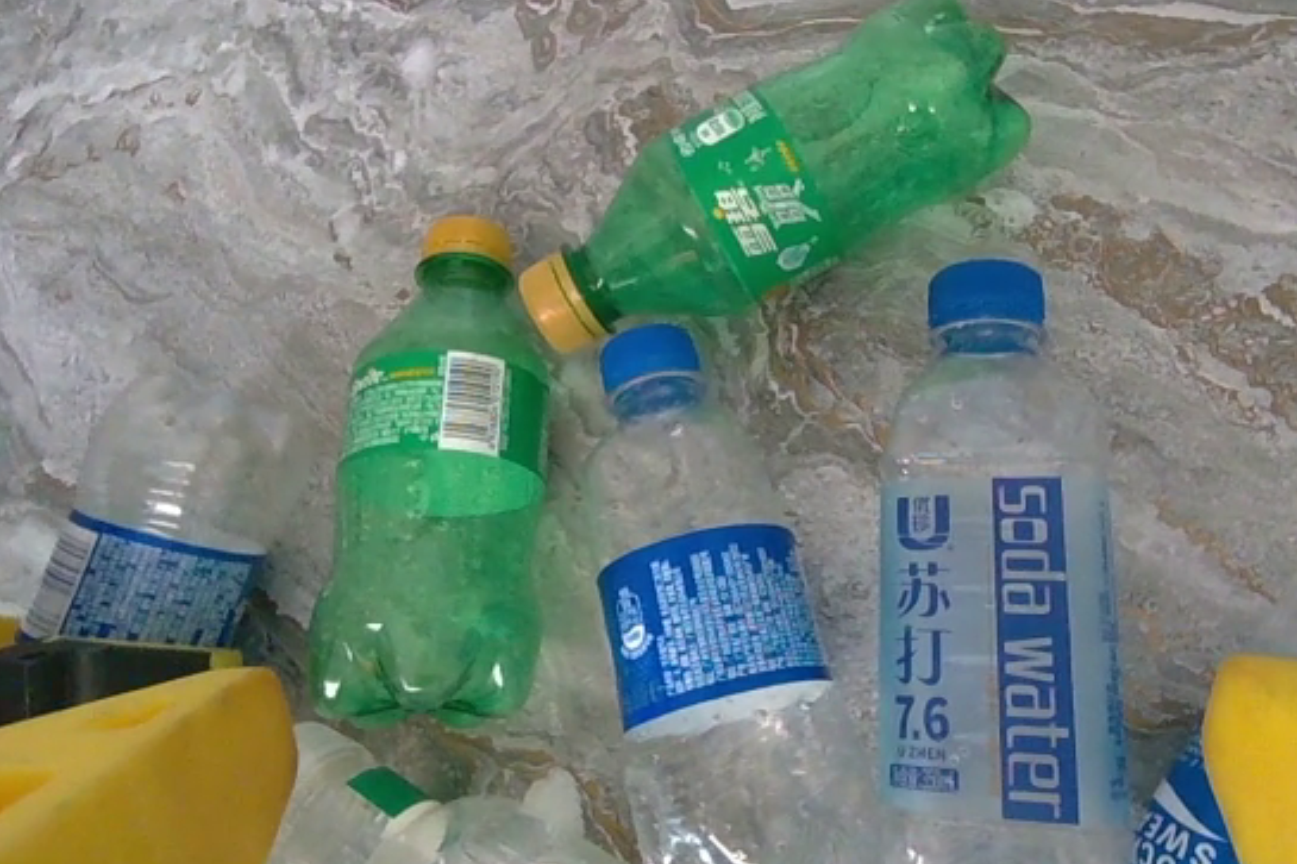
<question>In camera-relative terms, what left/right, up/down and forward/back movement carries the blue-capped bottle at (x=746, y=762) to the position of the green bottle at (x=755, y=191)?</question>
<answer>right by 0.3 centimetres / up by 13.9 centimetres / forward by 4.8 centimetres</answer>
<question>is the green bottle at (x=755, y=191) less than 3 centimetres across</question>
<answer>no</answer>
